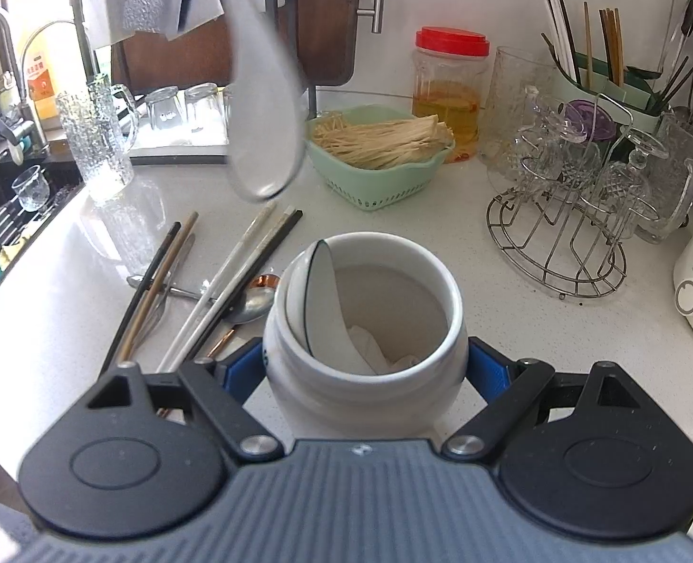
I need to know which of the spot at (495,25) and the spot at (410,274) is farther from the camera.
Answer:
spot at (495,25)
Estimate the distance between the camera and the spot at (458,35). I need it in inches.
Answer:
12.3
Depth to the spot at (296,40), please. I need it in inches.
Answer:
13.1
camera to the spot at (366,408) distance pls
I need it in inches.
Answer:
3.9
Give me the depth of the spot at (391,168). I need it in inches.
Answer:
11.7
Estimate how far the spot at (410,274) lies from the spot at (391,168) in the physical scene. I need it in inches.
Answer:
7.3
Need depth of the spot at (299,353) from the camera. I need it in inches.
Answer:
3.9
